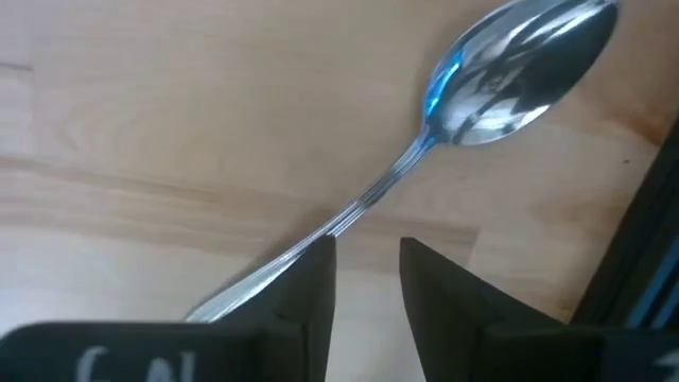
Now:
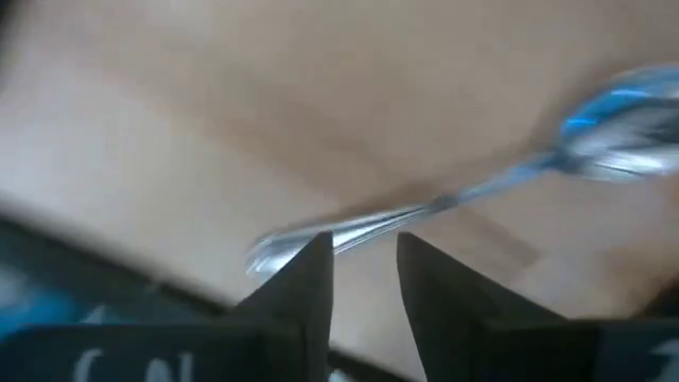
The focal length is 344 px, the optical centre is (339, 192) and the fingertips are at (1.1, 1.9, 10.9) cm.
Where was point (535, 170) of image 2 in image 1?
[423, 148]
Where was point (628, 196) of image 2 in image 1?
[516, 155]
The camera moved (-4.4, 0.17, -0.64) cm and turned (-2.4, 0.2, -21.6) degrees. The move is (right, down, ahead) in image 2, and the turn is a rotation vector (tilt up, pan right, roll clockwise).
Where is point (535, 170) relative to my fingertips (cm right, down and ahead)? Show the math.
Same point in image 1: (423, 148)
Lens distortion: small
With the camera's turn undone = (423, 148) rotated by (2.4, -0.2, 21.6) degrees = (435, 168)
Shift in x = 435 − 535 = -100 px
Pixels from centre = 435 − 339 = 96 px
Depth = (focal length × move right − pixels from centre × move ahead) / shift = (344 × (-4.4) − 96 × (-0.64)) / (-100) = (-1513.6 − (-61.44)) / (-100) = -1452.16 / (-100) = 14.5 cm
Right of the camera = (x − centre x) × depth / focal length = (535 − 339) × 14.5 / 344 = 8.3 cm
Down from the camera = (y − centre y) × depth / focal length = (170 − 192) × 14.5 / 344 = -0.9 cm
From the fingertips = (right, down, depth) − fingertips = (8.3, -0.9, 14.5) − (1.1, 1.9, 10.9) = (7.2, -2.8, 3.6) cm
Between the fingers? no
